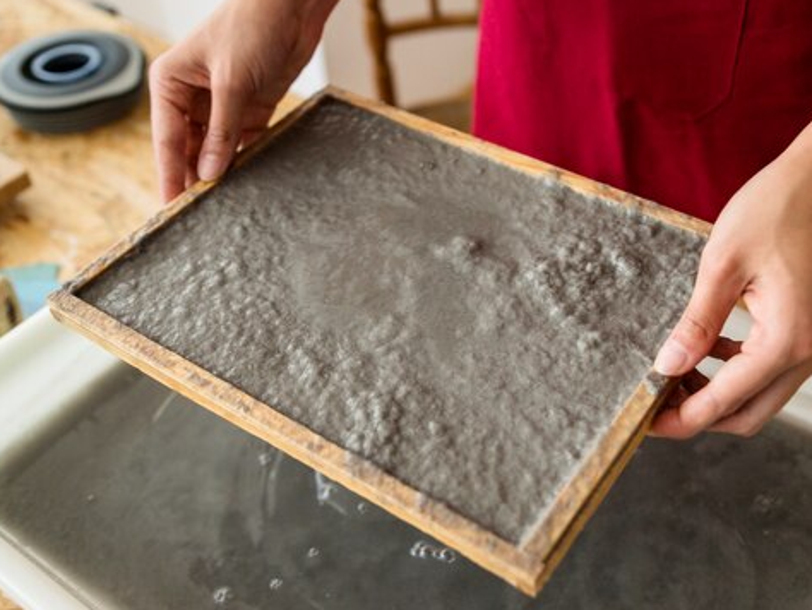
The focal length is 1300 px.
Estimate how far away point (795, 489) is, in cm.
82.8
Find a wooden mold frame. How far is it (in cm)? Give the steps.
Pixel: (358, 468)
Endpoints: (86, 268), (620, 468)
Apparent size = sqrt((620 - 86)^2 + (468 - 268)^2) = 570 px
True size: about 29.0 cm
Distance from the camera = focal length * true size / apparent size = 1300 * 29.0 / 570 = 66.1 cm
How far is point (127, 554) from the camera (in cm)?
80.5
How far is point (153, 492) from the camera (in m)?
0.84
